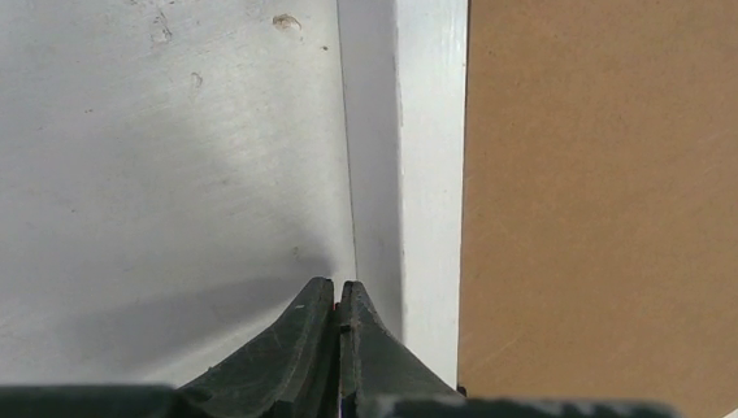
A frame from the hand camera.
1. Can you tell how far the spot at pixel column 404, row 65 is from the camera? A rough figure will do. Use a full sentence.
The estimated depth of the spot at pixel column 404, row 65 from the camera is 11 cm.
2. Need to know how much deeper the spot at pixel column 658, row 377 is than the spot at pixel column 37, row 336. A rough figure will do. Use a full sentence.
Along the viewing axis, the spot at pixel column 658, row 377 lies beyond the spot at pixel column 37, row 336 by 10 cm.
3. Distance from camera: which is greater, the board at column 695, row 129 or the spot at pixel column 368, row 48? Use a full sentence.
Between the board at column 695, row 129 and the spot at pixel column 368, row 48, the one lying at greater depth is the board at column 695, row 129.
